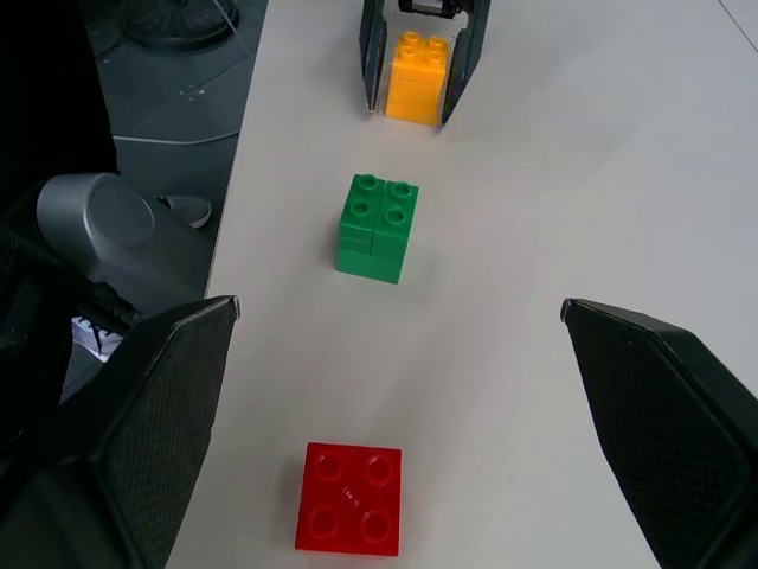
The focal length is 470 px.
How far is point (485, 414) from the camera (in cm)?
19.5
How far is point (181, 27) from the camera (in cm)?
129.3
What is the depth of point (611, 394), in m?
0.082
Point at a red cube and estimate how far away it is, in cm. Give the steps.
Pixel: (351, 483)
Endpoints: (301, 495), (399, 503)
Size in the image = sqrt((399 - 301)^2 + (503 - 495)^2) = 98 px
Physical size ≈ 3.0 cm
Depth = focal length * physical size / size in the image = 470 * 3.0 / 98 = 14.4 cm
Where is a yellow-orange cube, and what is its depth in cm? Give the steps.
Pixel: (419, 59)
Endpoints: (391, 73), (443, 81)
Size in the image = sqrt((443 - 391)^2 + (81 - 73)^2) = 53 px
Physical size ≈ 3.1 cm
Depth = focal length * physical size / size in the image = 470 * 3.1 / 53 = 27.5 cm
